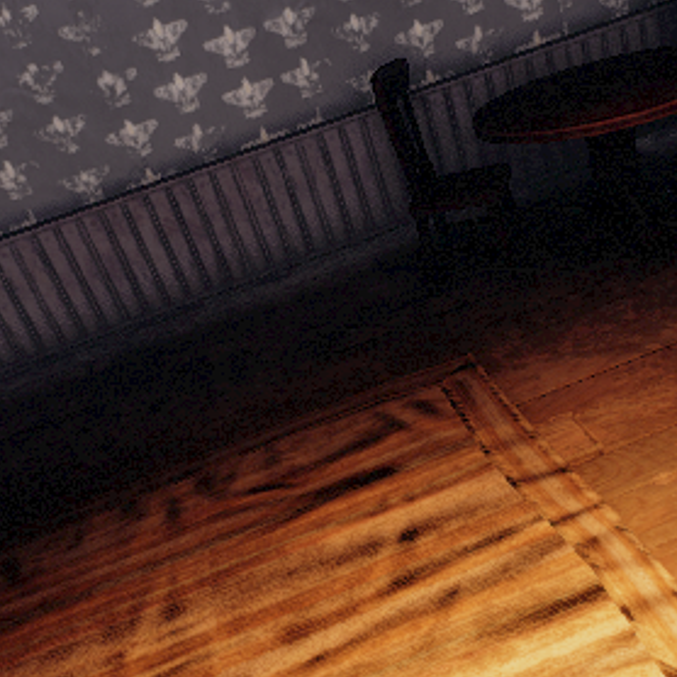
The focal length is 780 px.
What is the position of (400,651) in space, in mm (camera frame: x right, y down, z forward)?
(182, 901, 2229)

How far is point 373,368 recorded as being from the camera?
3.87 m

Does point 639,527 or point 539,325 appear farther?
point 539,325

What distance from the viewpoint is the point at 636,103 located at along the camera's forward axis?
363cm

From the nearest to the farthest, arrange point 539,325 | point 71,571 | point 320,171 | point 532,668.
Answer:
1. point 532,668
2. point 71,571
3. point 539,325
4. point 320,171

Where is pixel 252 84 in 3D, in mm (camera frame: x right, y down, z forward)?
(-557, -1661, 5126)

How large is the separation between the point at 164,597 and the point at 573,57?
454cm

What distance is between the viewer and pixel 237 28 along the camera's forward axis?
498cm

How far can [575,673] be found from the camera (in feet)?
6.52

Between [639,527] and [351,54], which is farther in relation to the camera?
[351,54]

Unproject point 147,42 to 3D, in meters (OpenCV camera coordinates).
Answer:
(-1.18, -1.84, 4.92)

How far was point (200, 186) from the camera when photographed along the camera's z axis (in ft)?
17.3

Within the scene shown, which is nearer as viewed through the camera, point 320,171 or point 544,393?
point 544,393

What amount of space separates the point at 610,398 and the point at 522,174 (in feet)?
9.88

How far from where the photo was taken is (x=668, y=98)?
11.6 feet

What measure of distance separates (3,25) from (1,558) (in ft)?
10.4

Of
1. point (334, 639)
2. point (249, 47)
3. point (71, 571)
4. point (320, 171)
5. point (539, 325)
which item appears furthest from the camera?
point (320, 171)

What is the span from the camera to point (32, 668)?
8.73 feet

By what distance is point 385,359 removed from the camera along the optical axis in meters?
3.92

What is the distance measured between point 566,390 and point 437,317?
1094 mm

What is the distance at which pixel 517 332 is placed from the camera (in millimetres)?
3750

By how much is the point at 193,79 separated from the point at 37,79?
941 millimetres

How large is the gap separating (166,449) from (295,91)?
104 inches
